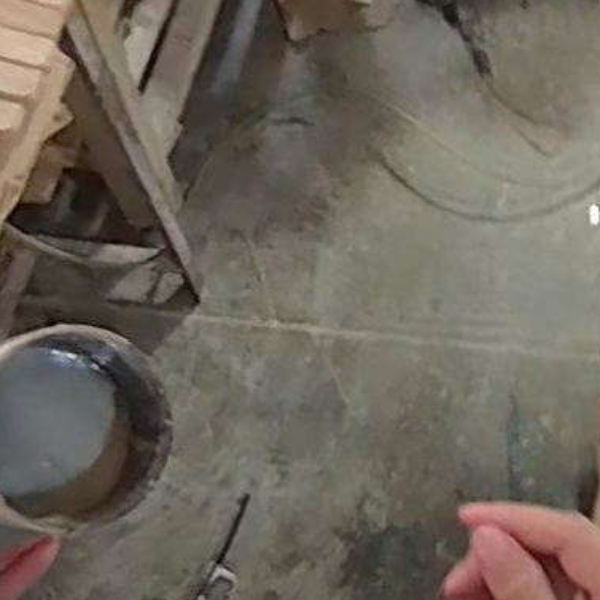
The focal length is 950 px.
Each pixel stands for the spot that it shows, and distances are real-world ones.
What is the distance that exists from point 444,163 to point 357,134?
0.569ft

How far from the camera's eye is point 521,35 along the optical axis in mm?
1888

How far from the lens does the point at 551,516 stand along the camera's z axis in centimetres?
32.3

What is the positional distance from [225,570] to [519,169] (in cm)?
86.4

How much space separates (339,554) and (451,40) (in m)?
1.107

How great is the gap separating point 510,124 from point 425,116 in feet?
0.516

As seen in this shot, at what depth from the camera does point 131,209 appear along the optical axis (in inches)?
65.81

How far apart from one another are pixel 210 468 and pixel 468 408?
0.422m

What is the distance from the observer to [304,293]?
162.7 cm

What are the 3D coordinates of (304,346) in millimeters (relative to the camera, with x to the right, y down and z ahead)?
(10, 77, 1584)

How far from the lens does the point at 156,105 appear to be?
157.6 centimetres

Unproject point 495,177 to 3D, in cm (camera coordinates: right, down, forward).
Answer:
(35.8, -22.4, 170.2)

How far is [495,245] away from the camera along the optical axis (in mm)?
1656

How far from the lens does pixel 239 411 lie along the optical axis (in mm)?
1540

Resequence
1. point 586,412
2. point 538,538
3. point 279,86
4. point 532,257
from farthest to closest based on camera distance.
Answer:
1. point 279,86
2. point 532,257
3. point 586,412
4. point 538,538

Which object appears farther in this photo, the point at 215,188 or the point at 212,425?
the point at 215,188

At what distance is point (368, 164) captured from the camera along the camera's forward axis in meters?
1.735

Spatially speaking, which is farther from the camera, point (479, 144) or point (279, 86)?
point (279, 86)

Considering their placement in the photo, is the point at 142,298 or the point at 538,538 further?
the point at 142,298

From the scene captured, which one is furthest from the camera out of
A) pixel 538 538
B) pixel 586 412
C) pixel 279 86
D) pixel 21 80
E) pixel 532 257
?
pixel 279 86

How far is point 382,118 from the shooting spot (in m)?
1.757

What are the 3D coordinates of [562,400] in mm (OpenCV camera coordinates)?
(428, 164, 1507)

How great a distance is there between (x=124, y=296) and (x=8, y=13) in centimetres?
84.2
